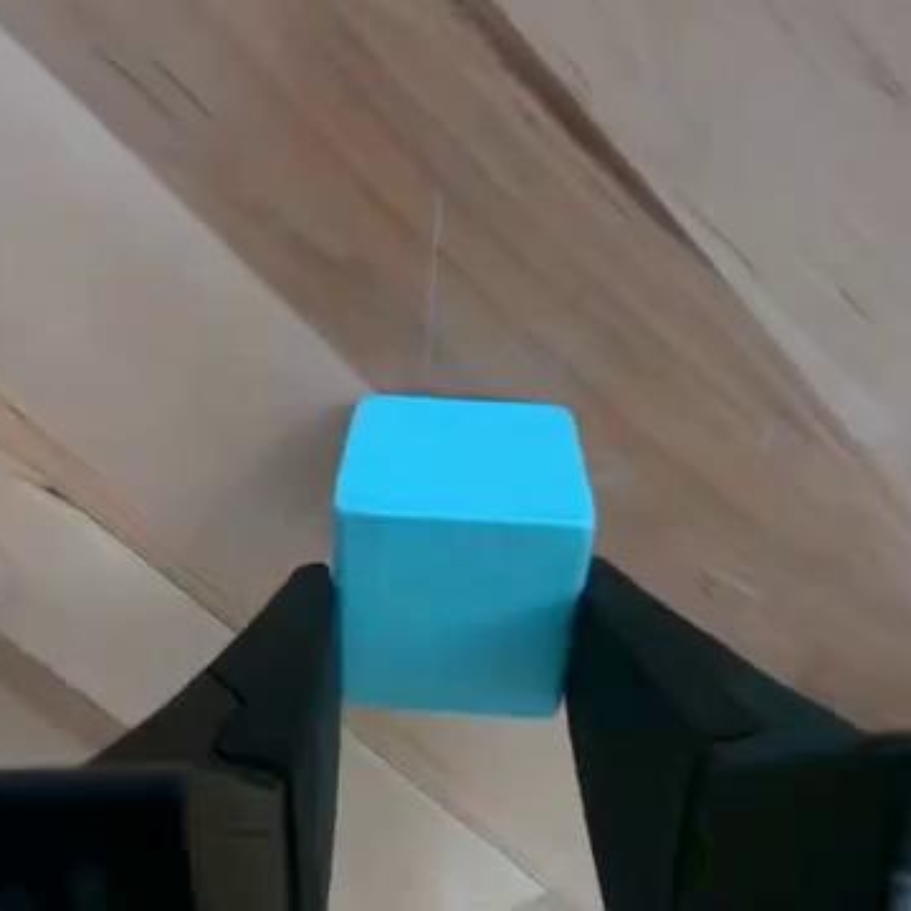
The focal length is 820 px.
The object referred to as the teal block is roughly 40 mm long.
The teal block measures 29 mm across.
